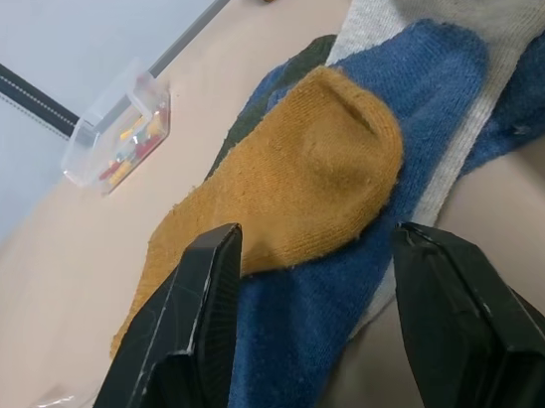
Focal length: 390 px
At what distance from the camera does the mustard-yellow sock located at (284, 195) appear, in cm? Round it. The mustard-yellow sock located at (284, 195) sits about 13 cm away.
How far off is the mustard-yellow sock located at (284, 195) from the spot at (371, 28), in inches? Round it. It comes to 3 in.
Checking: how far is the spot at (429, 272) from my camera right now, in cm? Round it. Roughly 7 cm.
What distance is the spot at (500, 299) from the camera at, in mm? Looks like 63 mm.
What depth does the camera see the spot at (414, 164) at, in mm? Estimated at 105 mm.
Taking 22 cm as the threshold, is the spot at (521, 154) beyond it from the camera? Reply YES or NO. NO
